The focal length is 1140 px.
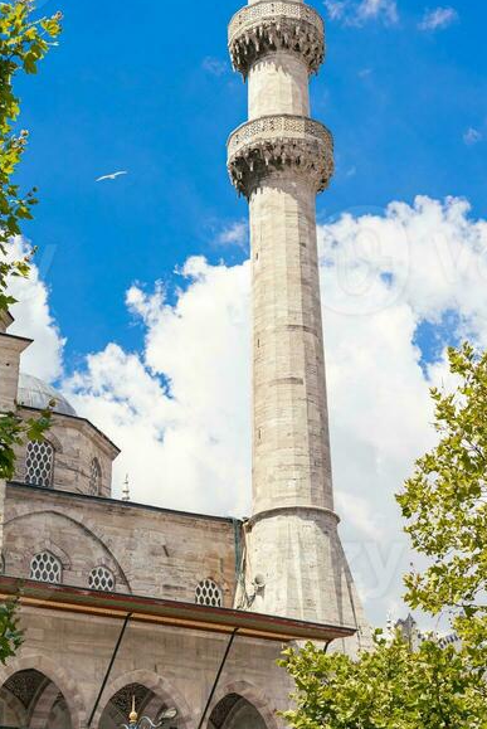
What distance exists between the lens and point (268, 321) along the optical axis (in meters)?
31.5

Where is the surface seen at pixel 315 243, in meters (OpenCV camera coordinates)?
(2.10, -3.53, 33.04)

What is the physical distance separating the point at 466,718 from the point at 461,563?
1.90 m

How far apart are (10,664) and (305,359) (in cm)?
1197

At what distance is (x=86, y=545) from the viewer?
99.1 ft

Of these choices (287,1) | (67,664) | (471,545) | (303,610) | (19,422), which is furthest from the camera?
(287,1)

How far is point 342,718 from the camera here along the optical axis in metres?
15.3

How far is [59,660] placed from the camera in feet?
76.2

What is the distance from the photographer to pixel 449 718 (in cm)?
1410

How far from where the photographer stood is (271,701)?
25.6 metres

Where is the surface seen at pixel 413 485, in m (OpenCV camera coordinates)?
(2.31, 1.63, 15.61)

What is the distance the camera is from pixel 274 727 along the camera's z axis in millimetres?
25678

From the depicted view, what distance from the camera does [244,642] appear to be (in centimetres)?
2565

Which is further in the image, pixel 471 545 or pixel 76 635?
pixel 76 635

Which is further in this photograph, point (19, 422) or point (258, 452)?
point (258, 452)

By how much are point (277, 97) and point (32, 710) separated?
18502 mm

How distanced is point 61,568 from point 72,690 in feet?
22.1

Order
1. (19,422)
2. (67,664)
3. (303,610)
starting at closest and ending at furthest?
(19,422) < (67,664) < (303,610)

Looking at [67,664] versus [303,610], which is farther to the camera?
[303,610]

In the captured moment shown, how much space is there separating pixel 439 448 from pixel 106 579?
55.3 feet

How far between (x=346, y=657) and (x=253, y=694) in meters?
9.38

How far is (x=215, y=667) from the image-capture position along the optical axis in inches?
987

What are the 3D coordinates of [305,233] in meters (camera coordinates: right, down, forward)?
(1.79, -3.79, 32.71)
